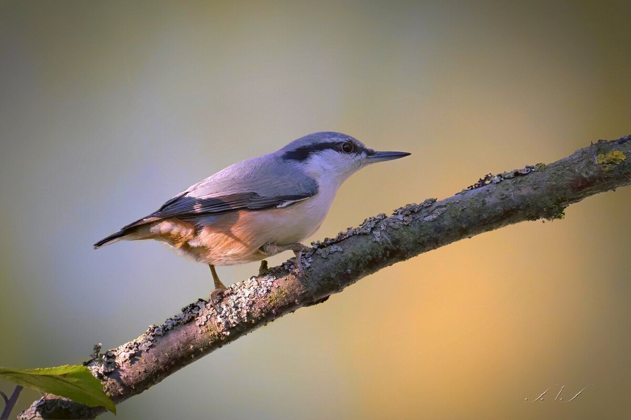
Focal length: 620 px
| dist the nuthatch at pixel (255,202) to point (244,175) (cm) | 1.9 |
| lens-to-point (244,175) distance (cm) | 27.4 |
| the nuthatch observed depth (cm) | 26.1 |
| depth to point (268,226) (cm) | 25.1 |
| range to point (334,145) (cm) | 29.3 |
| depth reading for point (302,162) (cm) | 28.8 |
